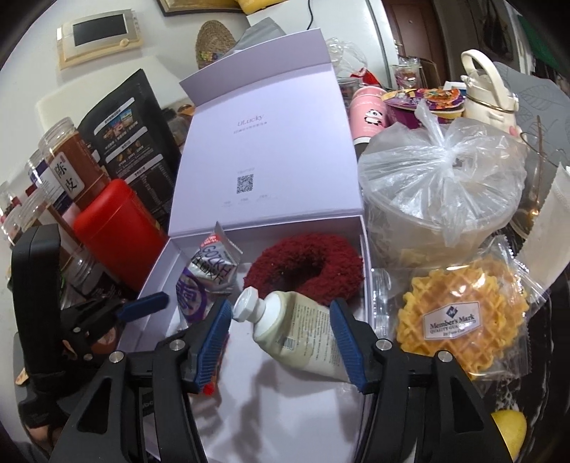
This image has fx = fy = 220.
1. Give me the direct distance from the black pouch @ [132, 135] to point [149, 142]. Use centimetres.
My estimate is 3.2 centimetres.
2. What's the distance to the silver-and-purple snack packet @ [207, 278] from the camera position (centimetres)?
Somewhere near 18.8 centimetres.
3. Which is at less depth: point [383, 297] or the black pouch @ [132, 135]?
Pretty sure it's point [383, 297].
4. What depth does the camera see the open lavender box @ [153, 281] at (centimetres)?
About 21.5 centimetres.
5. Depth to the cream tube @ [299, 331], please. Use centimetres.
Maybe 12.5 centimetres.
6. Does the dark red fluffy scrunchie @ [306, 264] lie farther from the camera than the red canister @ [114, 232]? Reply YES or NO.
NO
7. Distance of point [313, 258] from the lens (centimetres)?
Roughly 16.9 centimetres from the viewpoint.
